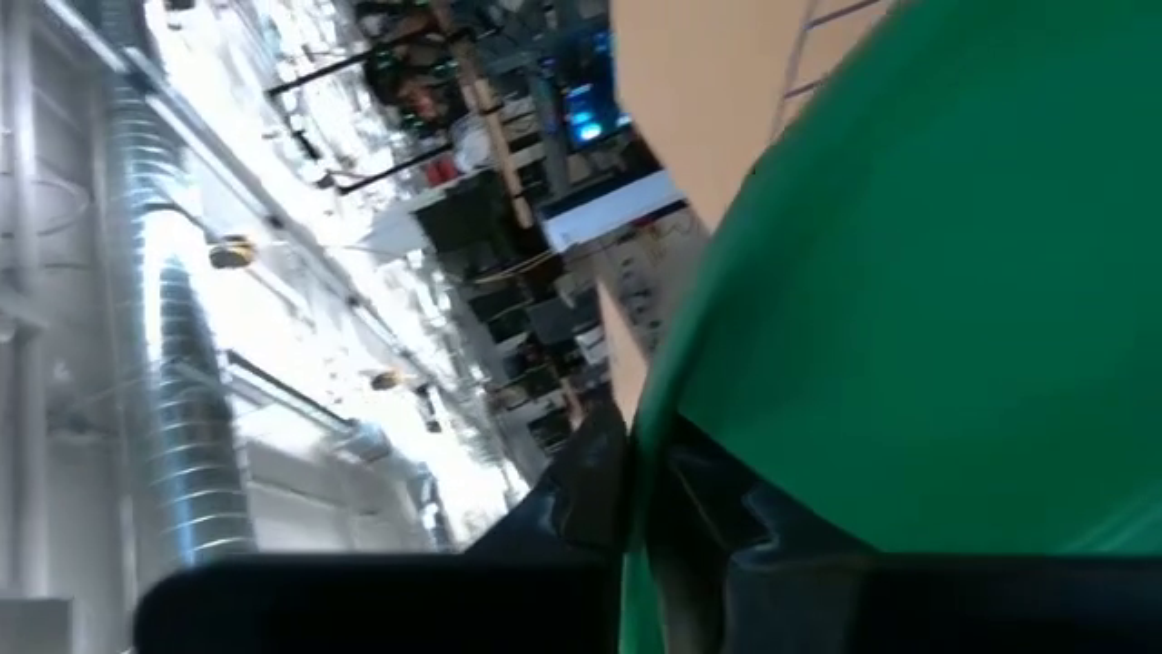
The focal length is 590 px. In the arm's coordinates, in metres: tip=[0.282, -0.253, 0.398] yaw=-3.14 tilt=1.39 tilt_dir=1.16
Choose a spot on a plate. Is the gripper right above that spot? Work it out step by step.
Plate: at (943, 309)
Going straight down, the gripper lands at: (1101, 206)
Error right in the picture ≈ 0.007 m, after correcting for the viewing angle (in raw pixels, the point is left of the landing spot)
Error up in the picture ≈ -0.014 m
Picture right, in the arm's axes = (cos(yaw), sin(yaw)) = (cos(-3.14), sin(-3.14)) = (-1.000, -0.002)
Picture up, in the arm's axes = (-sin(yaw), cos(yaw)) = (0.002, -1.000)
Move = error right * picture right + error up * picture up = 0.007 * (-1.000, -0.002) + (-0.014) * (0.002, -1.000) = (-0.007, 0.014) m
Target = tip + move = (0.282, -0.253) + (-0.007, 0.014) = (0.275, -0.239) m
Distance to move = sqrt((-0.007)^2 + 0.014^2) = 0.016 m
Lined up (within 0.02 m)? 0.016 < 0.02, so yes
